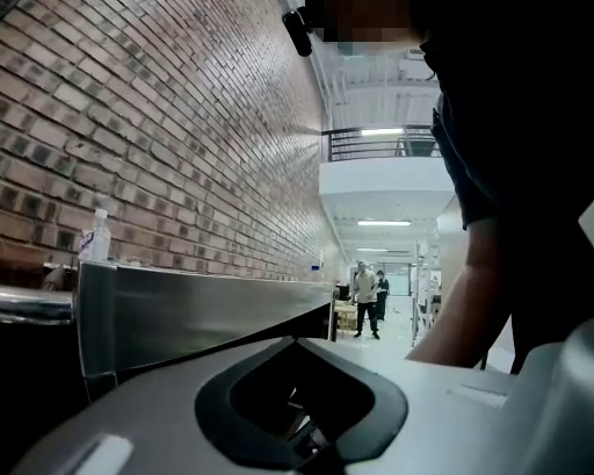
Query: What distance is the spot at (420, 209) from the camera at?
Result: 3009 mm.
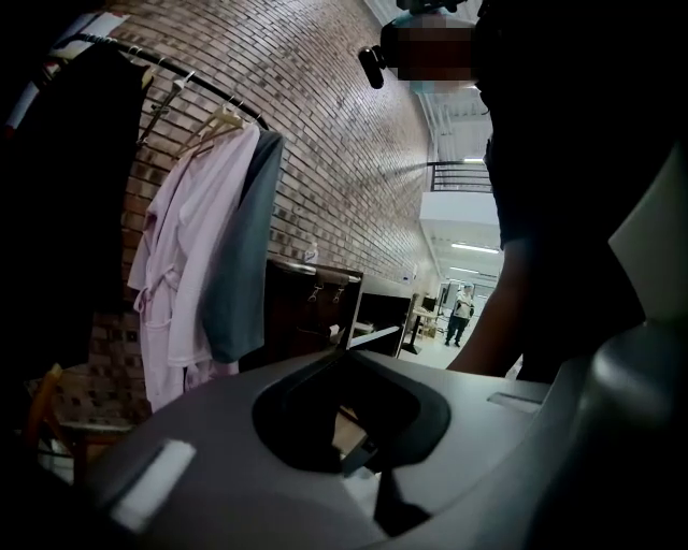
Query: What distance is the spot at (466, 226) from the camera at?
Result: 2637 mm.
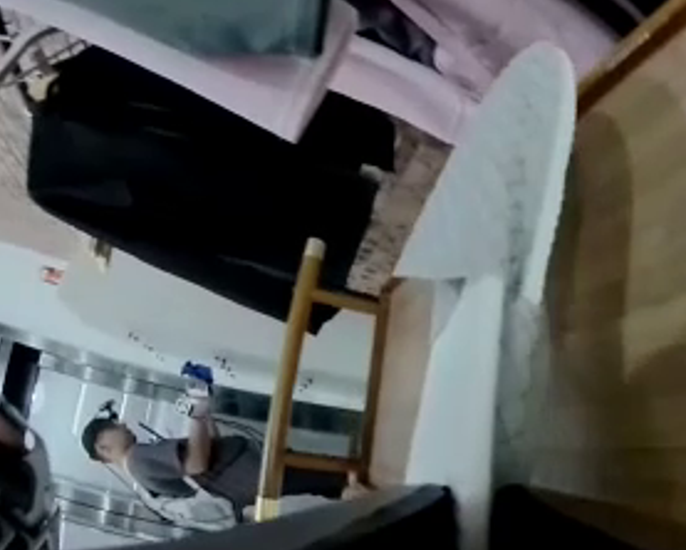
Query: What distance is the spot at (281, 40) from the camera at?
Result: 255 mm.
